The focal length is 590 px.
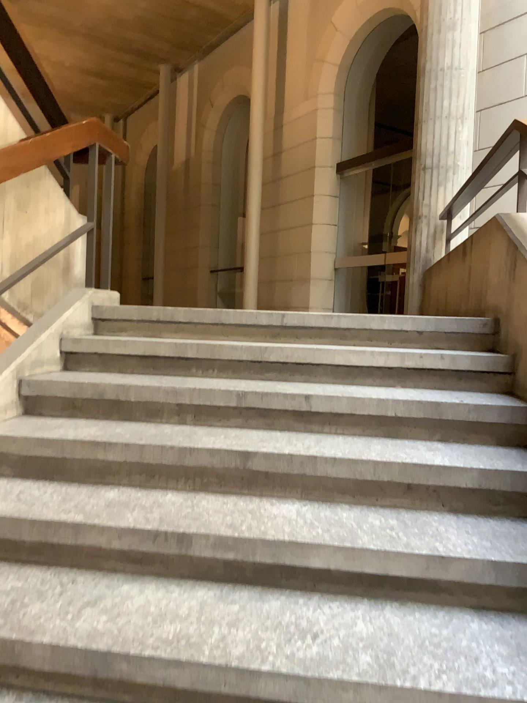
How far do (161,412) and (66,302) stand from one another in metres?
0.98

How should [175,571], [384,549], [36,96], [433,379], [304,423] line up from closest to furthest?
[384,549]
[175,571]
[304,423]
[433,379]
[36,96]

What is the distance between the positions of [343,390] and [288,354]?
366 millimetres

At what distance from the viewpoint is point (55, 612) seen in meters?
1.40

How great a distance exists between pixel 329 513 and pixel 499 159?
2552 mm

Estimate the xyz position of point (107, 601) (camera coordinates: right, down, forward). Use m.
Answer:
(-0.39, 0.65, 1.47)

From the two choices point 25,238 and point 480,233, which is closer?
point 25,238

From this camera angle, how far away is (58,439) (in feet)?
6.55

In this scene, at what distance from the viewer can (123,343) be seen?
2.62 m

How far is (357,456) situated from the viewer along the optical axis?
1.88 metres

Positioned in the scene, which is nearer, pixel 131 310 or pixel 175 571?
pixel 175 571

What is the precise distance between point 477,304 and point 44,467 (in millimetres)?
2228

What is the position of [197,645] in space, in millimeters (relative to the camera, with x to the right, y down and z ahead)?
(-145, 674, 1311)

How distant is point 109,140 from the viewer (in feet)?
10.2

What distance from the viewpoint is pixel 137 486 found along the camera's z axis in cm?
189

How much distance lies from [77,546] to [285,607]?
618 mm

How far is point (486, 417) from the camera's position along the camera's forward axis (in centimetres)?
210

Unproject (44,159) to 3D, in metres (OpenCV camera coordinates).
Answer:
(-0.93, -0.79, 2.51)

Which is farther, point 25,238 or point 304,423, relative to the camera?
point 25,238

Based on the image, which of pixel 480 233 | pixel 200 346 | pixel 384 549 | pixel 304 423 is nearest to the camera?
pixel 384 549

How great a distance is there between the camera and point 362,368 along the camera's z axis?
2.48 metres

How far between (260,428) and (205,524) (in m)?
0.54

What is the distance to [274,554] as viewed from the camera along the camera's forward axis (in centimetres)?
155
